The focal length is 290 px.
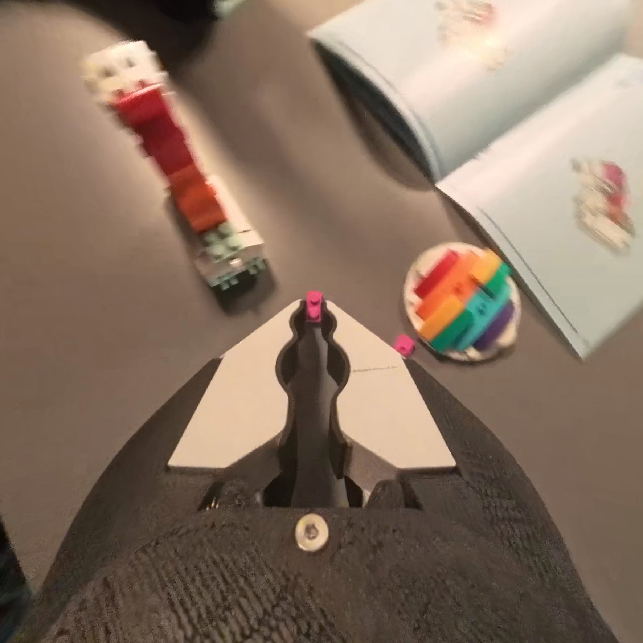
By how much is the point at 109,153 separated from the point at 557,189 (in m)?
0.257

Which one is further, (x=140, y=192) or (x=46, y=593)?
(x=140, y=192)

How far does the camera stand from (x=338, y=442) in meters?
0.072

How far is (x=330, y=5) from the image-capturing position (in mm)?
193

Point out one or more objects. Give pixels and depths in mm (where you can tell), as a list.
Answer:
- round rainbow lego disc [462,302]: 154 mm
- loose pink brick [404,345]
- grey worktop [60,208]: 152 mm
- long lego strip [177,170]: 117 mm
- open instruction booklet [494,106]: 178 mm

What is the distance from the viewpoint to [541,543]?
0.170 ft

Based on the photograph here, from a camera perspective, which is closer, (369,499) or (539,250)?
(369,499)

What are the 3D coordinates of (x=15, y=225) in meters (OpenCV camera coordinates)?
(-0.159, -0.049, 0.148)

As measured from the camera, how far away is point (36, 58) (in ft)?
0.546

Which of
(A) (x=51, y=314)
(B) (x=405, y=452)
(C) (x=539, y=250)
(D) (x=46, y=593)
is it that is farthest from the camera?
(C) (x=539, y=250)

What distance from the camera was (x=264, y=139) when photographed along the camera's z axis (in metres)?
0.172

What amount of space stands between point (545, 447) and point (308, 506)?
127 mm

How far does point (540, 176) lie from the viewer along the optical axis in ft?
0.588

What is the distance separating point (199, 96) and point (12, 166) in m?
0.106

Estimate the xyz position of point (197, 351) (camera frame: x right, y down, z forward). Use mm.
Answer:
(-63, 16, 146)

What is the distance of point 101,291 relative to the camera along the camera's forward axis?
147mm

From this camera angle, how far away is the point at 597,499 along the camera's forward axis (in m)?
0.152
